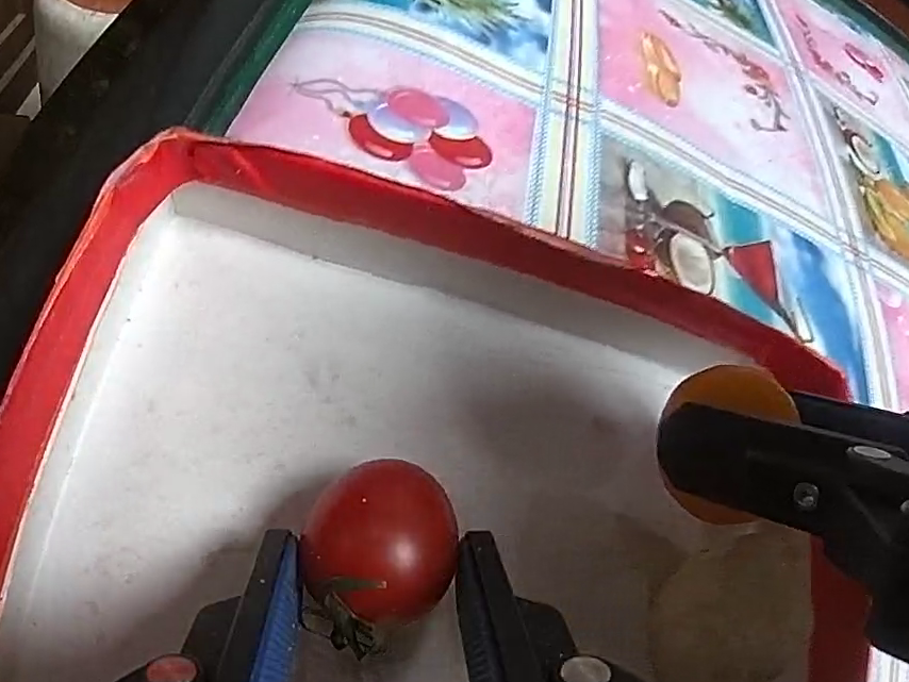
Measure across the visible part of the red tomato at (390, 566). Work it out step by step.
True size ≈ 2.8 cm
Edges: (315, 504), (435, 604)
Size in pixels = √((435 - 315)² + (604 - 504)²) = 156 px
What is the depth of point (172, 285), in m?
0.15
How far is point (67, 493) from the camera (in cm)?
12.6
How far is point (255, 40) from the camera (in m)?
0.20
